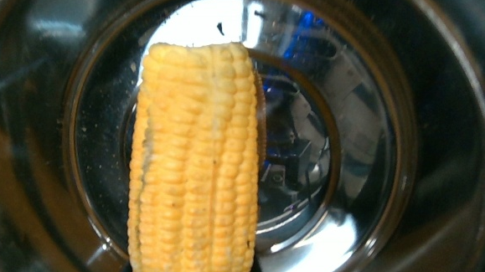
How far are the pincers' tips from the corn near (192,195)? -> About 6.4 centimeters.
